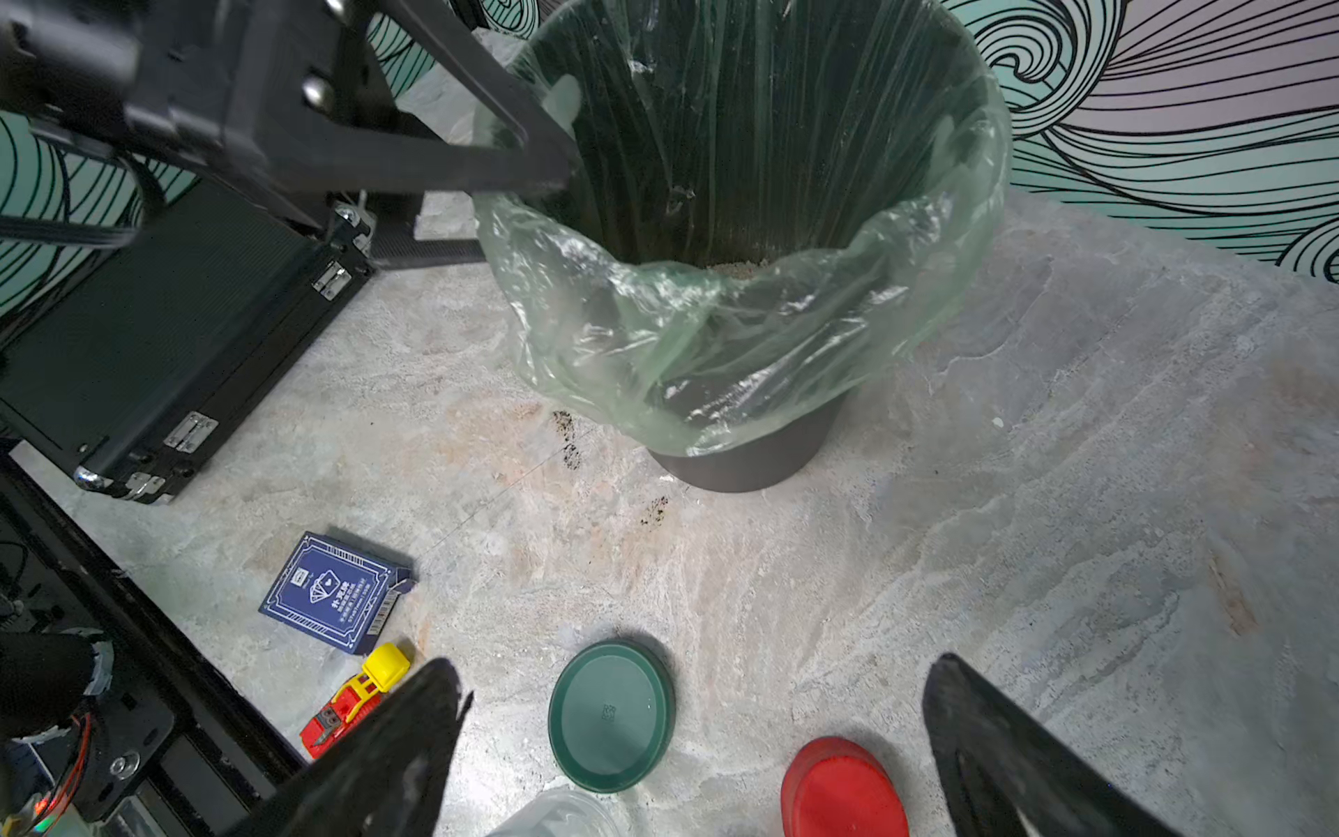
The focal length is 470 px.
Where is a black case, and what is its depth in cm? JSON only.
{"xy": [141, 370], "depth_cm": 40.6}
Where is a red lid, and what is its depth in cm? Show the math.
Pixel: (839, 797)
Edges: (782, 787), (893, 787)
Size in the image = 893 - 782 = 111 px
Real size ~ 6.4 cm
Distance from the camera = focal length * real size / size in the image = 470 * 6.4 / 111 = 27.1 cm
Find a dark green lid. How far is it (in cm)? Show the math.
Pixel: (611, 707)
Edges: (549, 716), (674, 716)
Size in the image = 674 - 549 = 125 px
Real size ~ 8.3 cm
Distance from the camera = focal length * real size / size in the image = 470 * 8.3 / 125 = 31.2 cm
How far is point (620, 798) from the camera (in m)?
0.303
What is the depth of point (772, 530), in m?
0.364
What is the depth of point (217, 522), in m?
0.402
